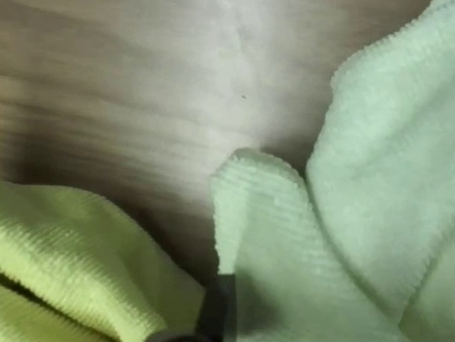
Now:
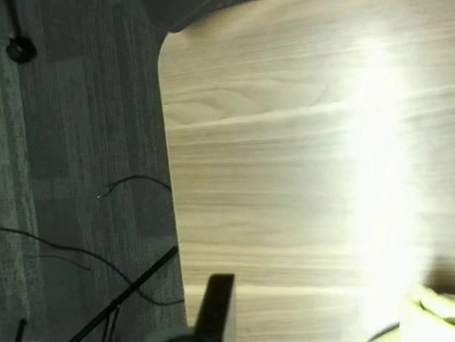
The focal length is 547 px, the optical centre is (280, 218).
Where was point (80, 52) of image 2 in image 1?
out of view
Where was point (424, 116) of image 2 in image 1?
out of view
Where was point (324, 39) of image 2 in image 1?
out of view
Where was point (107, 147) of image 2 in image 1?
out of view
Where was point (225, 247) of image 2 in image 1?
out of view
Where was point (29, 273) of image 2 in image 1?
out of view
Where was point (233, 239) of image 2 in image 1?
out of view
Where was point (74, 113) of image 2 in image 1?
out of view
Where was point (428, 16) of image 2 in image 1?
out of view
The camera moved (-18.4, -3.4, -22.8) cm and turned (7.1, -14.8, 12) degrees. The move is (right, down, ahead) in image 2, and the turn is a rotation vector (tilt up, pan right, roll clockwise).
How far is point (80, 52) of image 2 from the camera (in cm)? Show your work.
Same point in image 1: out of view, so can't triangulate
Estimated depth ≈ 153.0 cm
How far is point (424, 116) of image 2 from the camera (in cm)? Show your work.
Same point in image 1: out of view, so can't triangulate
Estimated depth ≈ 47.0 cm
